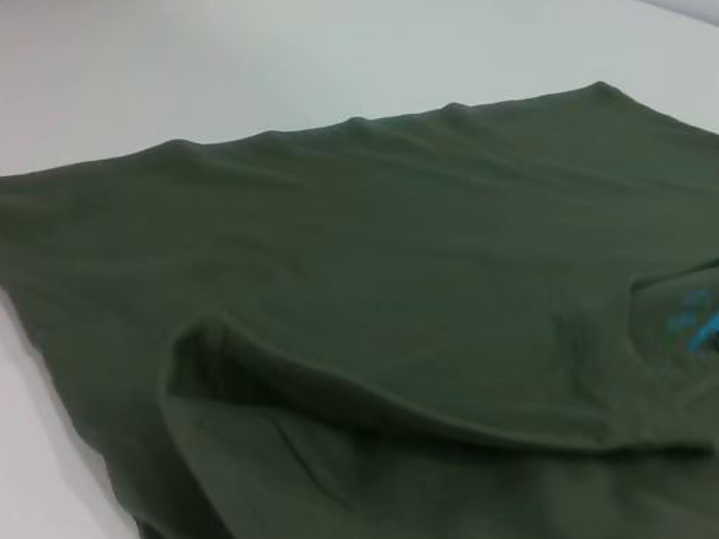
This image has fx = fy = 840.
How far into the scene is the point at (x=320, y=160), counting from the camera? 535 mm
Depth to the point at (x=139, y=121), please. 571 mm
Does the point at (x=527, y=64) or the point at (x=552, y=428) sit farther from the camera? The point at (x=527, y=64)
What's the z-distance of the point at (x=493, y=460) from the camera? 312 mm
